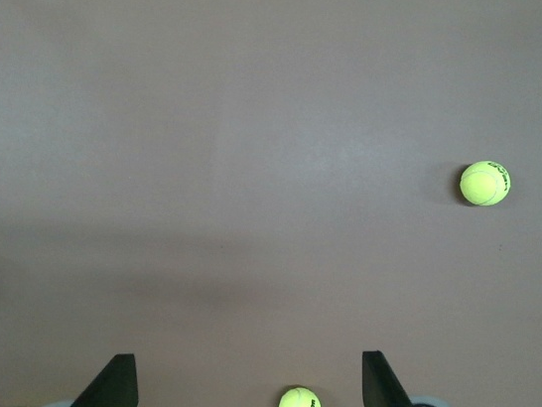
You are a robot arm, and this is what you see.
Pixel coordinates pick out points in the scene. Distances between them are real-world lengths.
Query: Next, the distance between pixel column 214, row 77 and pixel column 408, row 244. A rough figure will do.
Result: Roughly 16 in
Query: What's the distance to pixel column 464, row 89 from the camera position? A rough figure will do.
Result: Roughly 23 in
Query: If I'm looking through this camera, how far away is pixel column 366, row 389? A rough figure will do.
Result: Roughly 6 in
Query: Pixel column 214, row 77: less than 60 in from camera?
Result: Yes
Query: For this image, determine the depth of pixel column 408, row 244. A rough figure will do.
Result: Roughly 24 in
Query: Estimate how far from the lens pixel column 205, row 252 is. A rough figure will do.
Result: Roughly 24 in
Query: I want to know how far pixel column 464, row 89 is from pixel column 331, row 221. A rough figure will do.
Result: Roughly 11 in
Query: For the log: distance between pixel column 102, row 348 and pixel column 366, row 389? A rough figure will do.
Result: Roughly 24 in
